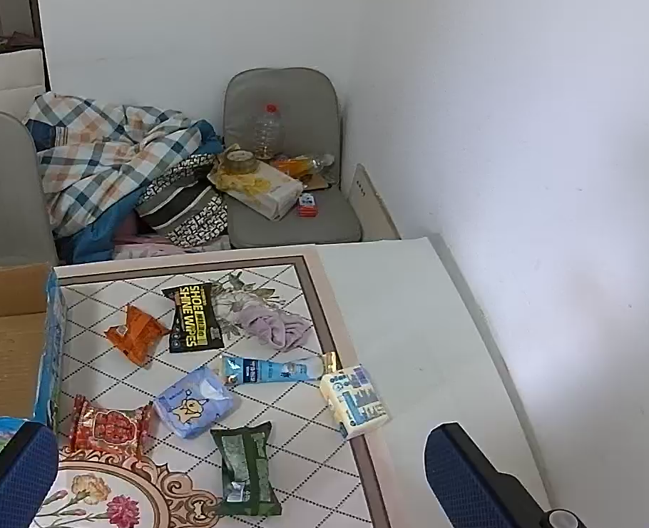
Prompt: How much further away from here is the spot at [337, 298] than the spot at [614, 319], in inches?
Response: 9.5 in

Prompt: Is the spot at [495, 205] or the spot at [297, 406] the nearer one?
Response: The spot at [297, 406]

Prompt: how far the spot at [297, 406] from the spot at [274, 257]
Give it in inches.
Response: 11.3 in

Prompt: Measured from the camera, is the spot at [274, 257] farther than the spot at [51, 386]? Write 1 for yes and 0 for no.
Response: 1

Prompt: Tell me how far into the scene the spot at [490, 91] sits, measured from the camera. Give it in inches.
Response: 28.8 in

